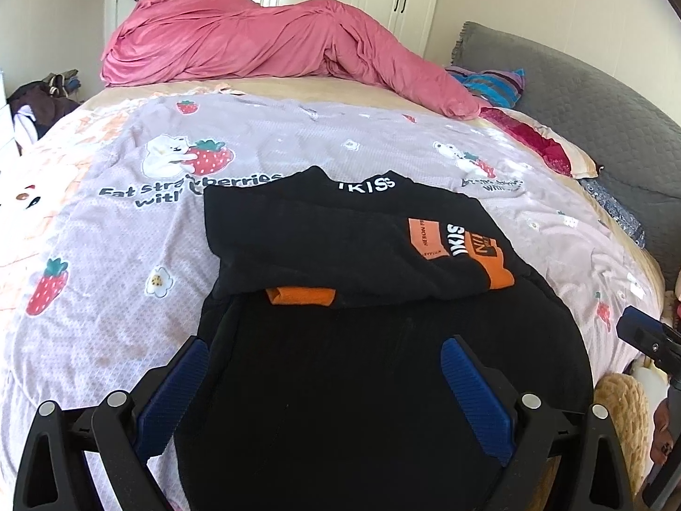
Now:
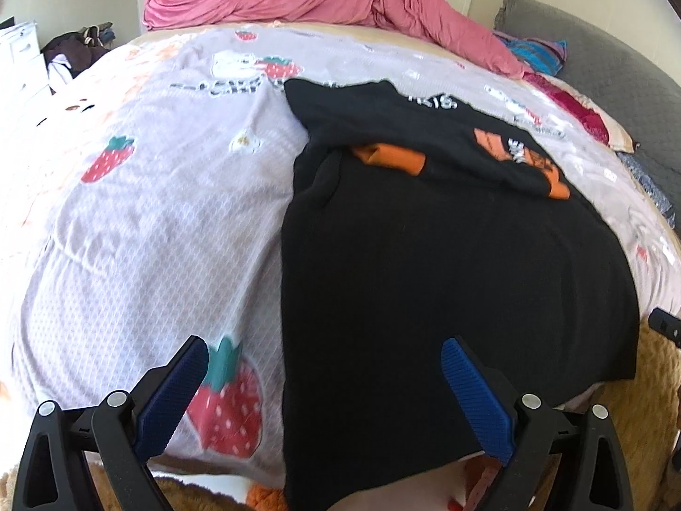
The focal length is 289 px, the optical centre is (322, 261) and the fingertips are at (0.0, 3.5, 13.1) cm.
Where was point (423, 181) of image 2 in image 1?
[335, 314]
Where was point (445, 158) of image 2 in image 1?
[357, 290]
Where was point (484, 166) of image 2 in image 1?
[407, 283]
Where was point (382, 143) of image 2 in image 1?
[284, 287]
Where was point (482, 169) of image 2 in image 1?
[404, 288]
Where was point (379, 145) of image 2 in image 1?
[280, 289]
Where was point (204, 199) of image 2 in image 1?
[121, 363]
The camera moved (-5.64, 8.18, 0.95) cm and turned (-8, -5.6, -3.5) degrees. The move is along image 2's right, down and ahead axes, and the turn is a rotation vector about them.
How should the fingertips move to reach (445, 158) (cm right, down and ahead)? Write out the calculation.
Match in image 1: (357, 290)
Lens distortion: too large to triangulate
Depth ≈ 23.3 cm
Right of the camera ≈ 11.1 cm
Down from the camera ≈ -9.3 cm
Offset = (right, down, depth) - fingertips = (11.1, -9.3, 23.3) - (0.0, 3.5, 13.1) = (11.1, -12.8, 10.2) cm
If I closed now, would that point be between the fingertips? no
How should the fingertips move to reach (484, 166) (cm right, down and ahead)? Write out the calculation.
Match in image 1: (407, 283)
Lens distortion: too large to triangulate
Depth ≈ 24.2 cm
Right of the camera ≈ 16.0 cm
Down from the camera ≈ -9.3 cm
Offset = (right, down, depth) - fingertips = (16.0, -9.3, 24.2) - (0.0, 3.5, 13.1) = (16.0, -12.8, 11.1) cm
If I closed now, would that point be between the fingertips? no
